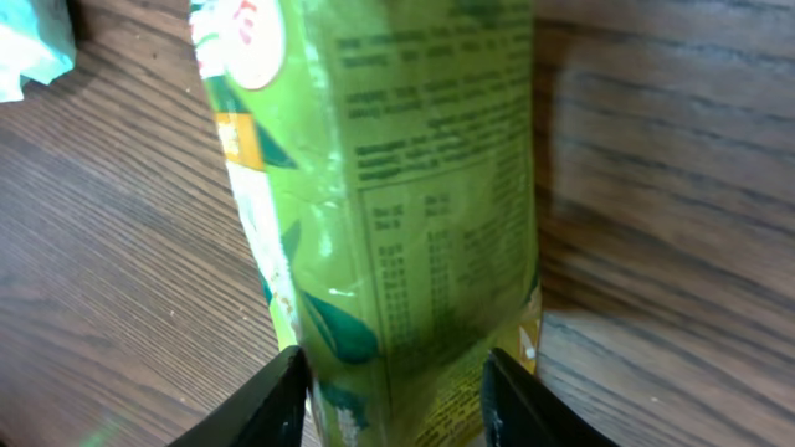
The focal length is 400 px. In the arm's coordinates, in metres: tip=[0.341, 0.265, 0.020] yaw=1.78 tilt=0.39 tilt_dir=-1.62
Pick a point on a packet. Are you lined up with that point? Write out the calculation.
Packet: at (368, 91)
Where the gripper would land: (392, 369)
Gap right in the picture ≈ 0.001 m
Gap up in the picture ≈ 0.063 m
Picture right, in the arm's axes = (cos(yaw), sin(yaw)) = (cos(1.78), sin(1.78)) = (-0.208, 0.978)
Picture up, in the arm's axes = (-sin(yaw), cos(yaw)) = (-0.978, -0.208)
Move = gap right · picture right + gap up · picture up = 0.001 · (-0.208, 0.978) + 0.063 · (-0.978, -0.208) = (-0.062, -0.012) m
Target = tip + move = (0.341, 0.265) + (-0.062, -0.012) = (0.279, 0.253) m
Length of the move = √((-0.062)² + (-0.012)²) = 0.063 m
Lined up (within 0.02 m)? 0.063 ≥ 0.02, so no
